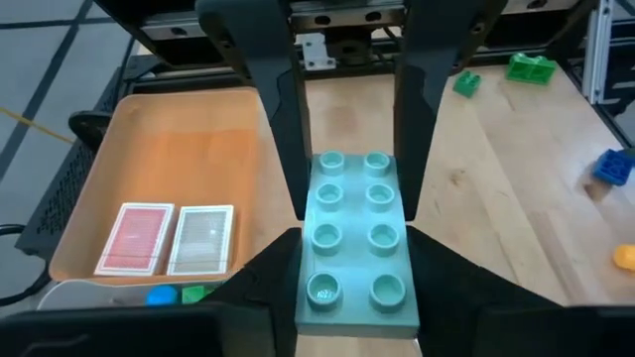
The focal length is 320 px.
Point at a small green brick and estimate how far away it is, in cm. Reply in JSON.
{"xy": [468, 80], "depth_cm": 50.7}
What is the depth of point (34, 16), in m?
2.159
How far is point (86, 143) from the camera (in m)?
0.492
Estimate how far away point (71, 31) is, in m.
2.076
